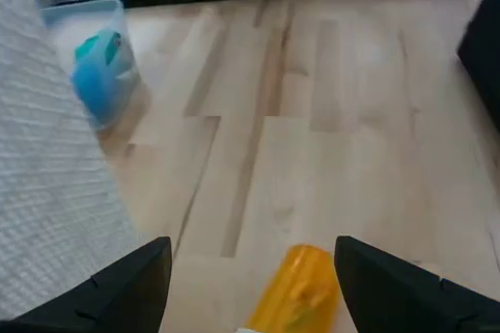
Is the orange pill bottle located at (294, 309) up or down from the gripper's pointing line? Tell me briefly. Move down.
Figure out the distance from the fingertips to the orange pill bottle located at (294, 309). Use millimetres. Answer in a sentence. The fingertips are 74 millimetres from the orange pill bottle located at (294, 309).
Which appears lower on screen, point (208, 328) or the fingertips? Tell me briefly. In the frame, point (208, 328) appears lower than the fingertips.
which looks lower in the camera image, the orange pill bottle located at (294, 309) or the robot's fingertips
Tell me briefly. The orange pill bottle located at (294, 309) is lower in the camera image.
